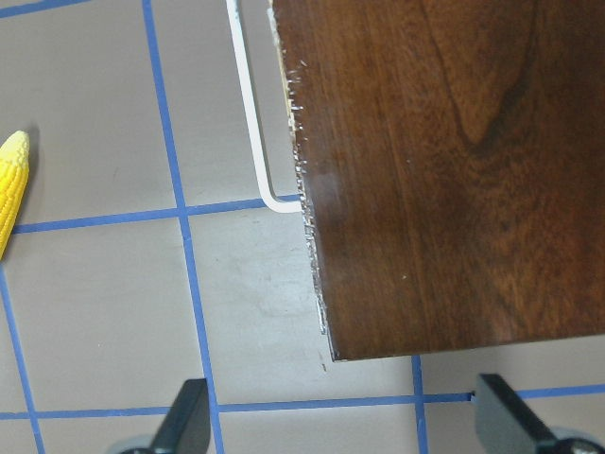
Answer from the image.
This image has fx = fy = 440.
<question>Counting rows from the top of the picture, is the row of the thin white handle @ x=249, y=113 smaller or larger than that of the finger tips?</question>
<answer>smaller</answer>
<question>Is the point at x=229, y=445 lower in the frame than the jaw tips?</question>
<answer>yes</answer>
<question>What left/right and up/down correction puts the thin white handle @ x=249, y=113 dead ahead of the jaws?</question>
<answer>left 74 mm, up 143 mm</answer>
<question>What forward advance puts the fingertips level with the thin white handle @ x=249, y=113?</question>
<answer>318 mm</answer>
